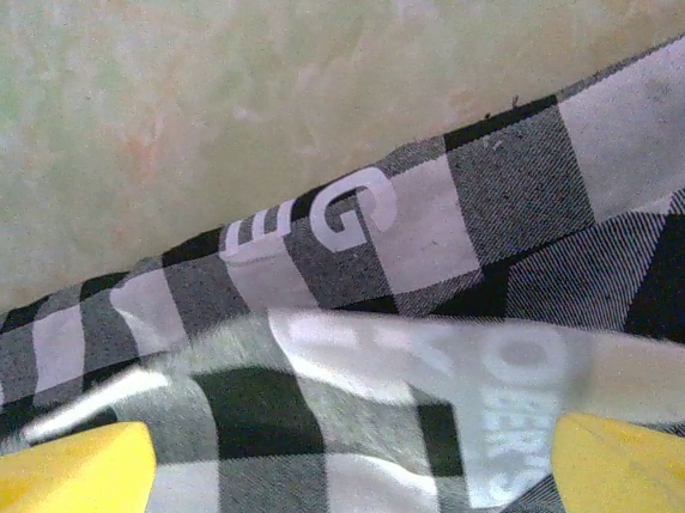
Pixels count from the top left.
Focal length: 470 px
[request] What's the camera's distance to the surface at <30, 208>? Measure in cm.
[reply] Depth: 28.0 cm.
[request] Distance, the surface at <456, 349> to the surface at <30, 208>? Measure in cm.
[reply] Close to 27.3 cm.
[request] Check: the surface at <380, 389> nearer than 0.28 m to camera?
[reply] Yes.
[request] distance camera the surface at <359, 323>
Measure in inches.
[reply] I'd estimate 5.4 in.
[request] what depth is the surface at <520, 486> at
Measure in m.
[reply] I'd say 0.133 m.
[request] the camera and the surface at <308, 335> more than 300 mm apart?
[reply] No.
